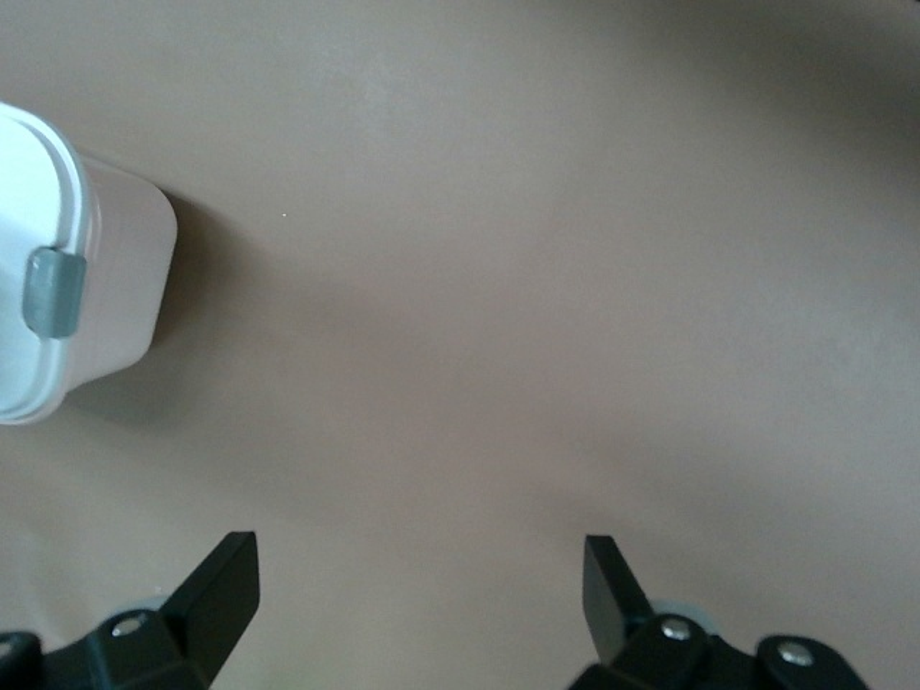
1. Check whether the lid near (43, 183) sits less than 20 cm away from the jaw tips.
No
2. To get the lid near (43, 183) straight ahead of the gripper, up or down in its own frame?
Up
